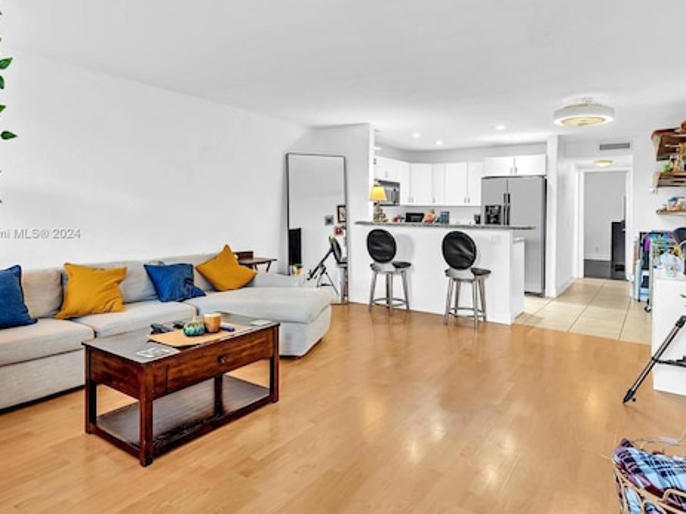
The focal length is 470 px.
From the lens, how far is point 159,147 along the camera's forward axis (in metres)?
4.88

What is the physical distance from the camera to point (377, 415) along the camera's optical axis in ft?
9.86

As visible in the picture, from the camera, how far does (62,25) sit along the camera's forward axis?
3.21 metres

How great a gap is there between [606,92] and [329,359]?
12.3 ft

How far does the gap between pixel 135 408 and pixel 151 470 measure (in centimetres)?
77

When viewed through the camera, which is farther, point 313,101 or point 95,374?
point 313,101

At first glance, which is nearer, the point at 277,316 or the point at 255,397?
the point at 255,397

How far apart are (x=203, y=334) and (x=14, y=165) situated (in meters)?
2.30

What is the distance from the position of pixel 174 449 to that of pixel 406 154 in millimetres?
7508

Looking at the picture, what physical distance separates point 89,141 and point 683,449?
4984mm

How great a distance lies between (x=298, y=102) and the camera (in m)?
5.25

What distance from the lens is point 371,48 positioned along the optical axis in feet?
11.3

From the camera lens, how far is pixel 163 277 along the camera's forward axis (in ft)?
14.6

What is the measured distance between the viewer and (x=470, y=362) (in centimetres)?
404

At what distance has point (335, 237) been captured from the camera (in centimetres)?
667

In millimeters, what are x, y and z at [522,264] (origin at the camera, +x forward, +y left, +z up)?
(5747, -2244, -86)

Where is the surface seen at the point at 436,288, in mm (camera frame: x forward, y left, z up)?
(5911, -1193, -387)

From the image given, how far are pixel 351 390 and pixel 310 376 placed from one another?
17.0 inches

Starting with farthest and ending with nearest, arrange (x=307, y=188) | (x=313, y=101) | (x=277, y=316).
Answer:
(x=307, y=188)
(x=313, y=101)
(x=277, y=316)

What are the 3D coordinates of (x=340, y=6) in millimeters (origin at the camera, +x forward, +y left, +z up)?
(2759, 15, 1516)

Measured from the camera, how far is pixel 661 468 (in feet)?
4.57

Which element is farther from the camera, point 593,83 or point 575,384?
point 593,83

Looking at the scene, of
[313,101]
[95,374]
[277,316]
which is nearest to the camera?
[95,374]
